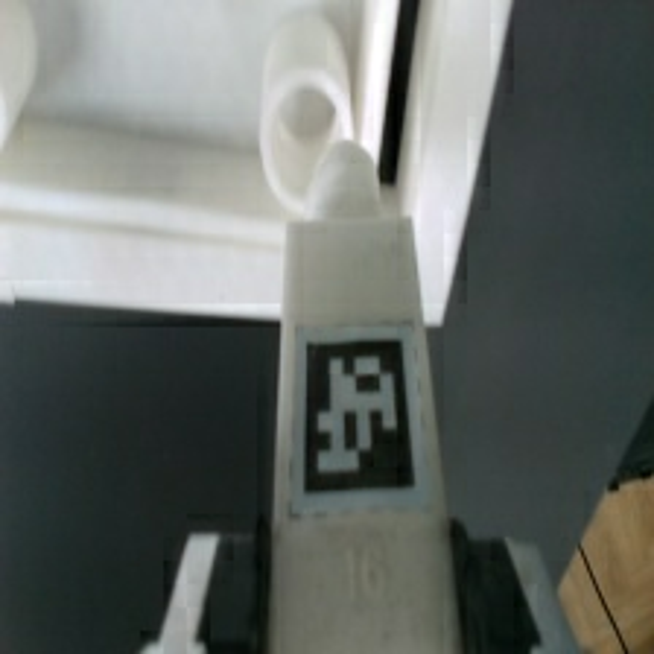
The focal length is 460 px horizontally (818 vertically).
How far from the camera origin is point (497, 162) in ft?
0.662

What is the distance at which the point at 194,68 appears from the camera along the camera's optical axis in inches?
6.80

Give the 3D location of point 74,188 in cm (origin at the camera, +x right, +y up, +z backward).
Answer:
(-9.0, 2.6, -16.2)

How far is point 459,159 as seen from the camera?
16.5 centimetres

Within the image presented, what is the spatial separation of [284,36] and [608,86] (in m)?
0.134

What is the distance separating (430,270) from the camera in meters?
0.185

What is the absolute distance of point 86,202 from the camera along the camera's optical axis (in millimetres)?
163

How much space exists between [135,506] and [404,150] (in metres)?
0.200

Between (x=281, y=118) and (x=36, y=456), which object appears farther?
(x=36, y=456)

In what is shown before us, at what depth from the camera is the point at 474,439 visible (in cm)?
27.6

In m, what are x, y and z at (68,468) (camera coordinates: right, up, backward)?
(-0.147, -0.046, -0.259)

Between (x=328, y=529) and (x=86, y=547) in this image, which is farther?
(x=86, y=547)

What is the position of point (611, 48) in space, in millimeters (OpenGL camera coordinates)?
(112, 62, -185)

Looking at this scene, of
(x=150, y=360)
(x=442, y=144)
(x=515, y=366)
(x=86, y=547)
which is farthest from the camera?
(x=86, y=547)

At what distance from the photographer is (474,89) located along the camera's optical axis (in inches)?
6.11

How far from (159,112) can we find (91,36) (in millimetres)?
26

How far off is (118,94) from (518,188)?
0.168m

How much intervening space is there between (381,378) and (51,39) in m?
0.147

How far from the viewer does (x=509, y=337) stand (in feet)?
0.801

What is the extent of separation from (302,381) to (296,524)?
15 millimetres

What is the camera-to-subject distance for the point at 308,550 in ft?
0.243

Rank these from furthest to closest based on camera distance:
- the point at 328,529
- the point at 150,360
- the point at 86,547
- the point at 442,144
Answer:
the point at 86,547 → the point at 150,360 → the point at 442,144 → the point at 328,529

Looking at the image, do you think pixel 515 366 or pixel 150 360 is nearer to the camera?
pixel 150 360
